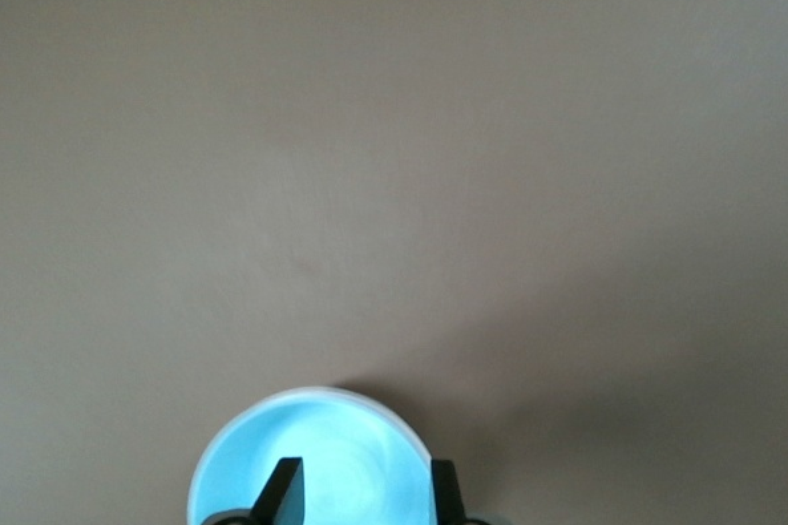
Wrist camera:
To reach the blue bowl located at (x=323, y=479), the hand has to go left.
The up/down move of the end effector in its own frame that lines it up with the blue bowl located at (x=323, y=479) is 0.05 meters down.
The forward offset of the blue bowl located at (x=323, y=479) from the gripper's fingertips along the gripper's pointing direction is 0.11 meters.
